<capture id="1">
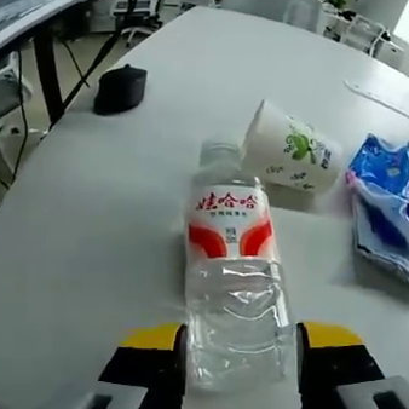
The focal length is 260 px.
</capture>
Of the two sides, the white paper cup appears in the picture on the right.
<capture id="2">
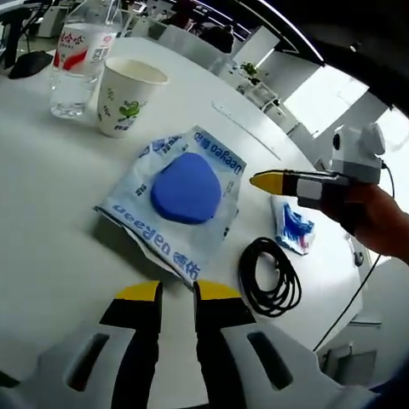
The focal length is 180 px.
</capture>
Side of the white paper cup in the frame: left.
